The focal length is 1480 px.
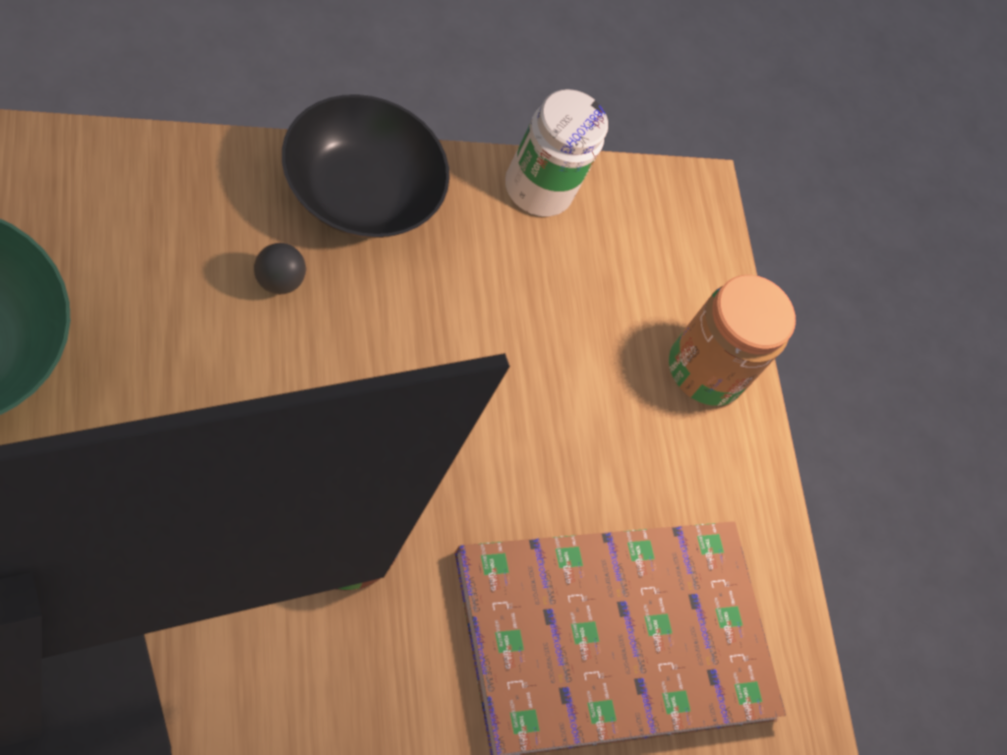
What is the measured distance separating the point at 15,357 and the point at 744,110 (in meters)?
1.615

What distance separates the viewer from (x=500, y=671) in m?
1.118

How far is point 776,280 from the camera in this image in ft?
7.670

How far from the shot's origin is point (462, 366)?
0.745m

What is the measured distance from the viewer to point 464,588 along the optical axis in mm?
1155

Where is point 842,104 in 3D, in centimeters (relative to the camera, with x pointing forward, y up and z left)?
(255.0, 47.0, -58.3)

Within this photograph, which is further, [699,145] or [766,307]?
[699,145]

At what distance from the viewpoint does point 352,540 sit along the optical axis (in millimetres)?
931

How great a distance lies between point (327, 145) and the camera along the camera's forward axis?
1.302 metres

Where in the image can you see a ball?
(279,268)

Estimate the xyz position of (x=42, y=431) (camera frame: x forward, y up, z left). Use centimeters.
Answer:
(112.5, -4.1, 35.0)

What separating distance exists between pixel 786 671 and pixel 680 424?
0.745 feet

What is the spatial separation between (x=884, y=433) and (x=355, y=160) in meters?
1.220

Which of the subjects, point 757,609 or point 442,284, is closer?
point 757,609

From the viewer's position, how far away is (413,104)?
230.2 centimetres

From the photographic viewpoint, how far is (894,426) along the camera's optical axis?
7.454 feet

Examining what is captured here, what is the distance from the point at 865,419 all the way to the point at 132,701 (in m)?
1.476

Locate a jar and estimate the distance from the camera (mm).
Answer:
(732, 340), 1209 mm

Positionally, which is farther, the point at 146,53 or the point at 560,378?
the point at 146,53
